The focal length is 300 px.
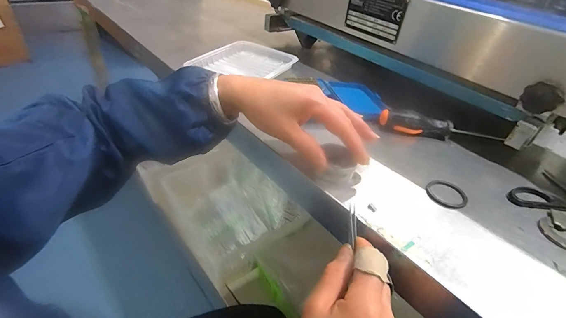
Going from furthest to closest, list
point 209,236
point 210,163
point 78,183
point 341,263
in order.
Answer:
1. point 210,163
2. point 209,236
3. point 78,183
4. point 341,263

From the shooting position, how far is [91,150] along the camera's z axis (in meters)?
0.319

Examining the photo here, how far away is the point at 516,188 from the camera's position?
348 millimetres

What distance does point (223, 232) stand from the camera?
0.886 metres

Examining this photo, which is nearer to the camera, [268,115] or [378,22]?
[268,115]

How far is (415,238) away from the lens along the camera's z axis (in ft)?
0.912

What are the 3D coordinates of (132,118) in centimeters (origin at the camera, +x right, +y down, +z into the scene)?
(-16.7, -4.5, 33.8)

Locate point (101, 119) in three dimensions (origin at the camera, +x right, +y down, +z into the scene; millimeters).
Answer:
(-205, -45, 343)

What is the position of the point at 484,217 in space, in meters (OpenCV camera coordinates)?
(0.205, 0.059, 0.311)

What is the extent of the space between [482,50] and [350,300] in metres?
0.696

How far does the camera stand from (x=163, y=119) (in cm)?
31.9

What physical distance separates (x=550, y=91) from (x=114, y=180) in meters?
0.528

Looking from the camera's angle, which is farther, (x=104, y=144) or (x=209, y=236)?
(x=209, y=236)

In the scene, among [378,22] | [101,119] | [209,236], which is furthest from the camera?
[209,236]

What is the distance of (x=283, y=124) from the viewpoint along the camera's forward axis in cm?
30.5

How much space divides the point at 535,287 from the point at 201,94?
0.348m

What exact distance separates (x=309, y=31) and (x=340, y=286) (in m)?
0.540

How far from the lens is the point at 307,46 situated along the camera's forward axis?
687 millimetres

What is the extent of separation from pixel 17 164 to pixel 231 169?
2.509 feet

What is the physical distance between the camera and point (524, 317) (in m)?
0.231

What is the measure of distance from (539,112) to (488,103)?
68 millimetres

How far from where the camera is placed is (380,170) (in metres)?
0.352
